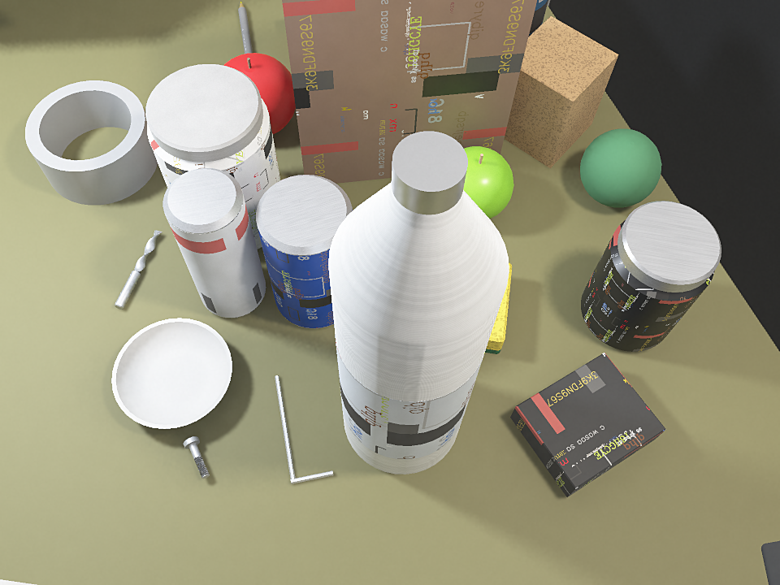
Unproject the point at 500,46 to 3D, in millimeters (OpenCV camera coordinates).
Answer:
(81, -180, 554)

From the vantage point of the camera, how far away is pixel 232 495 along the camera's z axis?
0.543 m

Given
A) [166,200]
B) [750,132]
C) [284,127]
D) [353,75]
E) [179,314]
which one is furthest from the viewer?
[750,132]

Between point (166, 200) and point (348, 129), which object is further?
point (348, 129)

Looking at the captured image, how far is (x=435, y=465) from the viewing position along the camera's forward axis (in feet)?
1.825

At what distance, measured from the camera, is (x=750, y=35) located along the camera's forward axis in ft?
2.773

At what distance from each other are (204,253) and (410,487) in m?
0.222

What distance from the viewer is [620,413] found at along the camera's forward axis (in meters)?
0.550

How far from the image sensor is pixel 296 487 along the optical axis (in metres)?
0.546

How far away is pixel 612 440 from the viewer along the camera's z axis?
1.772 feet

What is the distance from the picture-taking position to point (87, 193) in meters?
0.642

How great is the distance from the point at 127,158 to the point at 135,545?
30.9 centimetres

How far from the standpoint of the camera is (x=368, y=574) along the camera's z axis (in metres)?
0.519

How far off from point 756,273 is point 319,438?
66.6cm

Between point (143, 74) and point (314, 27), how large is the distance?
286mm

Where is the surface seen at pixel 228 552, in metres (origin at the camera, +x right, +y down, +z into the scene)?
(-0.112, 0.180, 0.524)

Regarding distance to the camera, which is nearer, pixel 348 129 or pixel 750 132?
pixel 348 129
